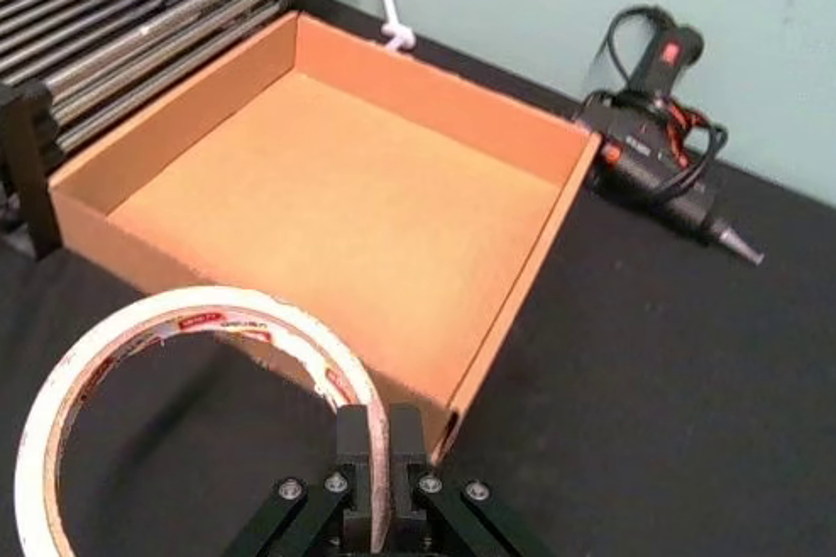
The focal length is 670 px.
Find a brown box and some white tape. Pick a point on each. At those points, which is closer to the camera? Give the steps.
Brown box: at (325, 173), depth ≈ 36.6 cm
White tape: at (251, 314), depth ≈ 19.6 cm
Compare the depths: 19.6 < 36.6
Closer to the camera: white tape
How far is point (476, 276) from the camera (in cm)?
32.5
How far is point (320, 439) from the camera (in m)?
0.257
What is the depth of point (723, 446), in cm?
27.5
